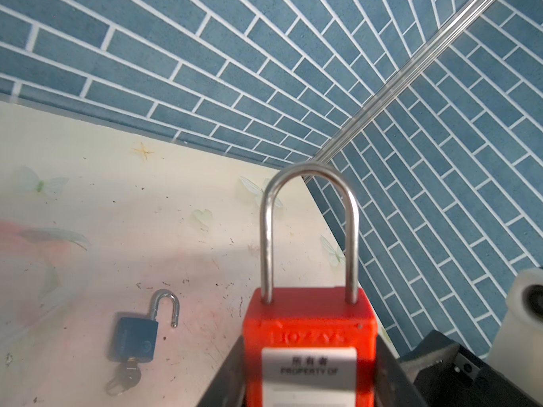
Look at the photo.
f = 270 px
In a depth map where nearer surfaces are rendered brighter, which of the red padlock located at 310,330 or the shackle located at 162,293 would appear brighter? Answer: the red padlock
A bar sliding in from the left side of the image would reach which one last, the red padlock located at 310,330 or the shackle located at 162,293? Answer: the red padlock
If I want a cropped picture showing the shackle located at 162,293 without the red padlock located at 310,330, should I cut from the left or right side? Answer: right
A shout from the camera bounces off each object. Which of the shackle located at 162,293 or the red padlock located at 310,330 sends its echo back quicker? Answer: the red padlock
